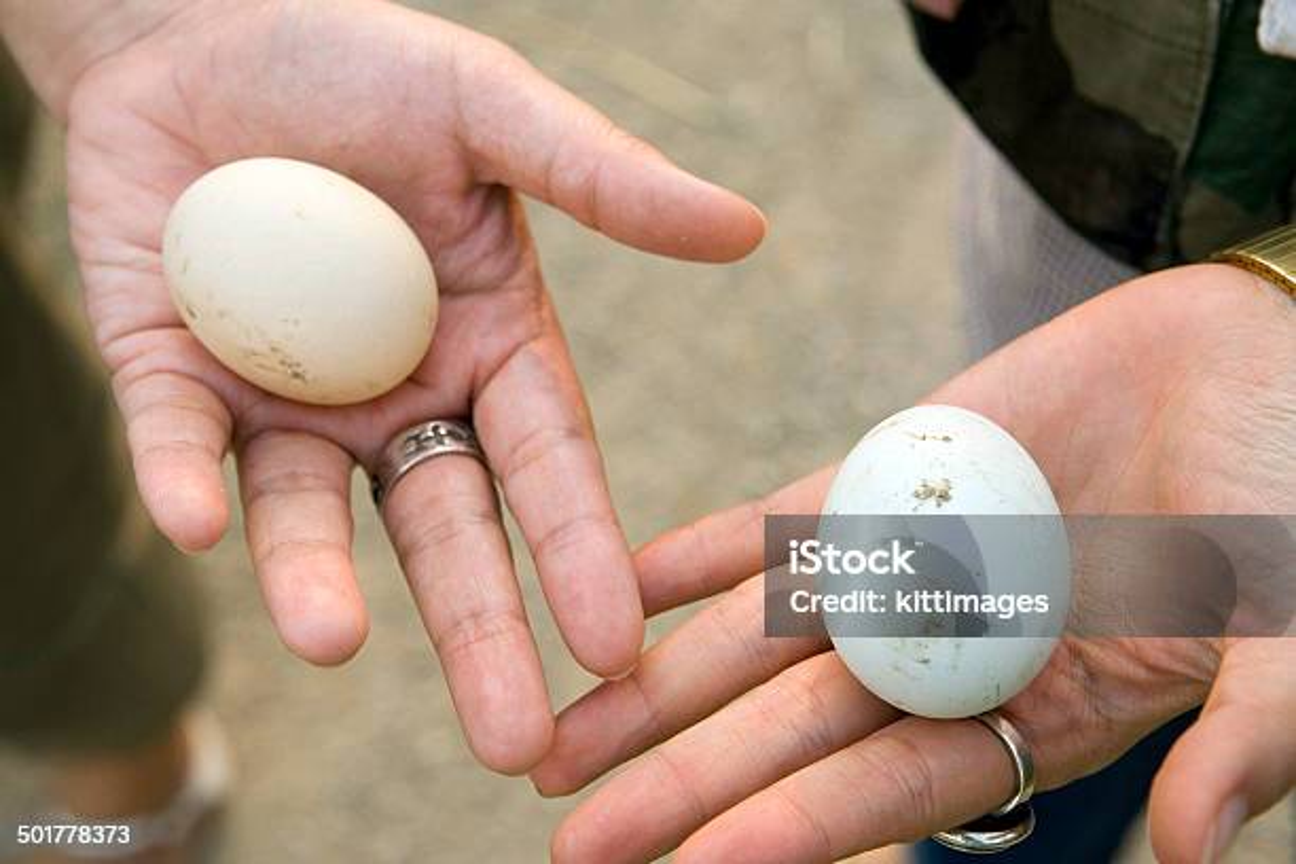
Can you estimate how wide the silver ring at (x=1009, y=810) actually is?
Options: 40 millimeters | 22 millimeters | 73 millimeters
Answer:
22 millimeters
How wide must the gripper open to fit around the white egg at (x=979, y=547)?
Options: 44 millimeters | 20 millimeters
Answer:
44 millimeters
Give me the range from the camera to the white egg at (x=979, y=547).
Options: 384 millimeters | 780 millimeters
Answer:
384 millimeters
